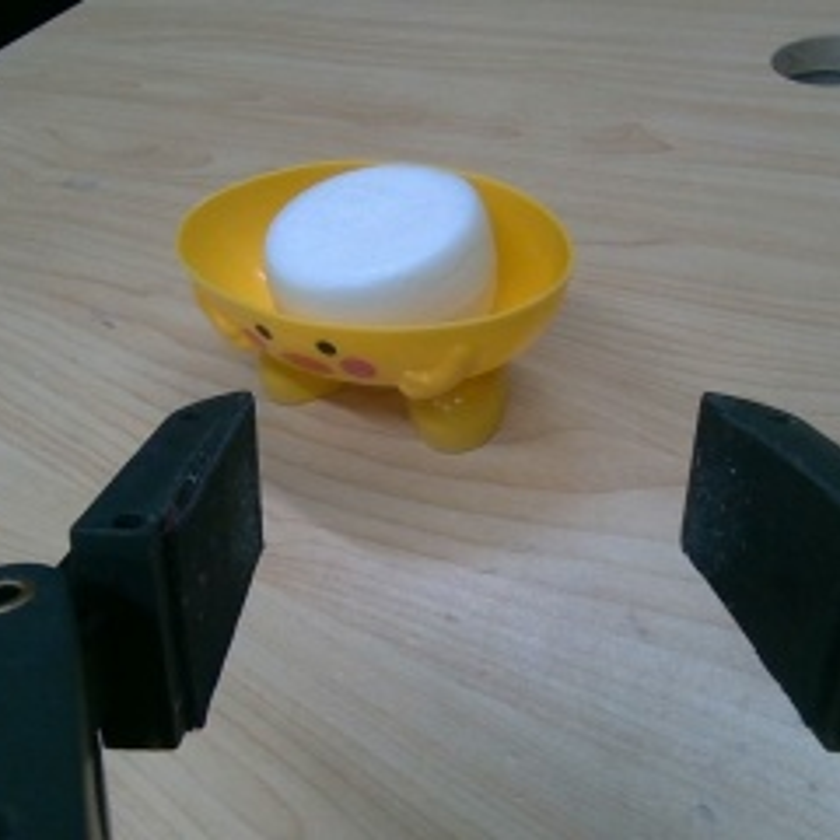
### Give me the width of the round white soap-like puck, please.
(1) 11.6 centimetres
(2) 3.3 centimetres
(3) 6.2 centimetres
3

### How far into the scene is the round white soap-like puck, counting from the camera?
(1) 5.7 centimetres
(2) 20.1 centimetres
(3) 10.7 centimetres
2

